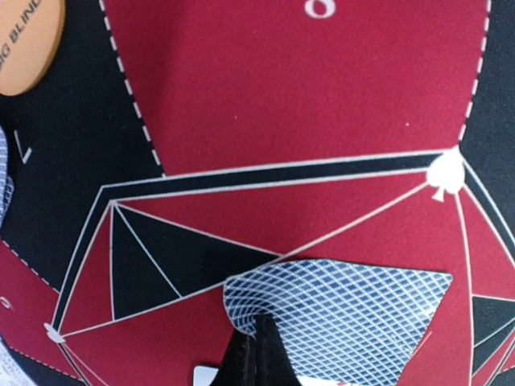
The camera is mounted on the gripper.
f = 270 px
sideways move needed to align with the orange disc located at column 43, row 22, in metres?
left: 0.073 metres
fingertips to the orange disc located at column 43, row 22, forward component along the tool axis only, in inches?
~0.7 inches
